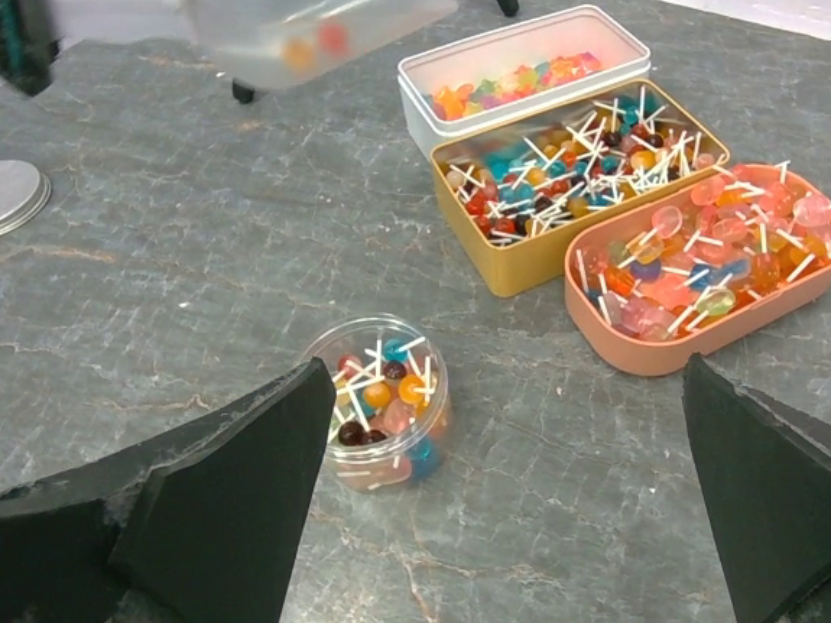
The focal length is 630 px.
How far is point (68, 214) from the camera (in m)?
0.49
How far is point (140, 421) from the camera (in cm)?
38.1
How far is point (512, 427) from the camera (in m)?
0.37
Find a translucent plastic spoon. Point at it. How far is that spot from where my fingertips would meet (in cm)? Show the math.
Where the fingertips would meet: at (504, 374), depth ~ 15.0 cm
Translucent plastic spoon: at (282, 23), depth ~ 28.2 cm
Forward = object depth - fingertip depth = 28.2 - 15.0 = 13.2 cm
Right of the fingertips ~ -10.2 cm
Down from the fingertips ~ -14.4 cm
Total distance = sqrt(forward**2 + right**2 + down**2) = sqrt(13.2**2 + (-10.2)**2 + (-14.4)**2) = 22.0 cm
